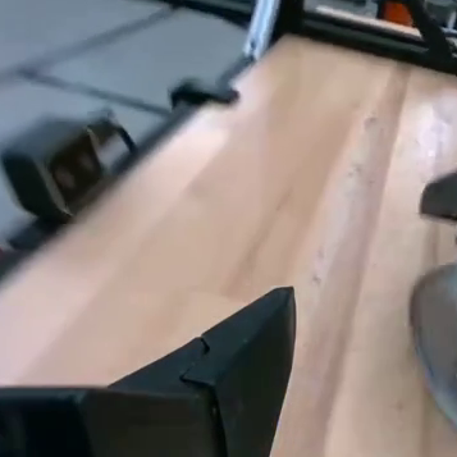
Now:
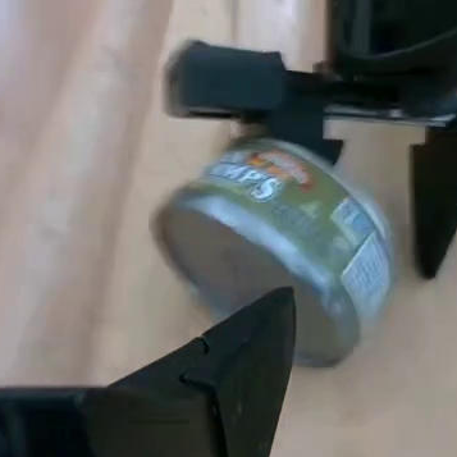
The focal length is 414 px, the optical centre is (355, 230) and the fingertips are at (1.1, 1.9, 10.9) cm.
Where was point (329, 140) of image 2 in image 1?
out of view
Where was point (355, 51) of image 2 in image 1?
out of view
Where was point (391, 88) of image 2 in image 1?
out of view
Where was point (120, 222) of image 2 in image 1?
[362, 278]
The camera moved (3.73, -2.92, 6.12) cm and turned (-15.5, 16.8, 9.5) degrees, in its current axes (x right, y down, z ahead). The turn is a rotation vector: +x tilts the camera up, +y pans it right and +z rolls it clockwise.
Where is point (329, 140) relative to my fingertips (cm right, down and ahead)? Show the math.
Match in image 1: out of view, so can't triangulate
Depth ≈ 15.4 cm
Right of the camera = (x − centre x) × depth / focal length = (329 − 355) × 15.4 / 414 = -1.0 cm
Down from the camera = (y − centre y) × depth / focal length = (140 − 230) × 15.4 / 414 = -3.3 cm
From the fingertips = (right, down, depth) − fingertips = (-1.0, -3.3, 15.4) − (1.1, 1.9, 10.9) = (-2.1, -5.2, 4.5) cm
If I closed now, would that point be between the fingertips? no
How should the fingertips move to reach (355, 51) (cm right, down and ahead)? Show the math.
Match in image 1: out of view, so can't triangulate
Depth ≈ 15.7 cm
Right of the camera = (x − centre x) × depth / focal length = (355 − 355) × 15.7 / 414 = 0.0 cm
Down from the camera = (y − centre y) × depth / focal length = (51 − 230) × 15.7 / 414 = -6.8 cm
From the fingertips = (right, down, depth) − fingertips = (0.0, -6.8, 15.7) − (1.1, 1.9, 10.9) = (-1.1, -8.7, 4.8) cm
If I closed now, would that point be between the fingertips? no
